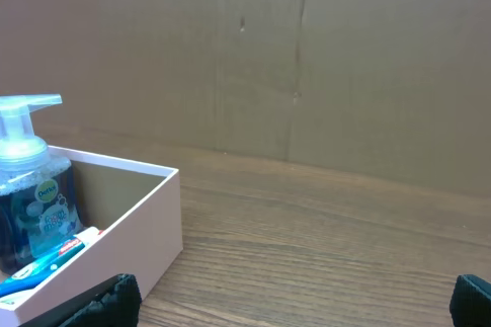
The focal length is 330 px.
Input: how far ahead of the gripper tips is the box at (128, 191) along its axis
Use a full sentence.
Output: The along-axis distance from the fingertips to the box works out to 9.7 inches.
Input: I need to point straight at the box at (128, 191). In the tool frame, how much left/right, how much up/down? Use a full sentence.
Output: In the tool frame, pointing the fingers straight at the box at (128, 191) calls for a shift of 7.1 inches to the left and 3.8 inches down.
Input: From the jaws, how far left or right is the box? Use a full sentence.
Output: Taken left-right from the claw, the box is located 7.1 inches to the left.
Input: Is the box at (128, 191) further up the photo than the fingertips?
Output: Yes.
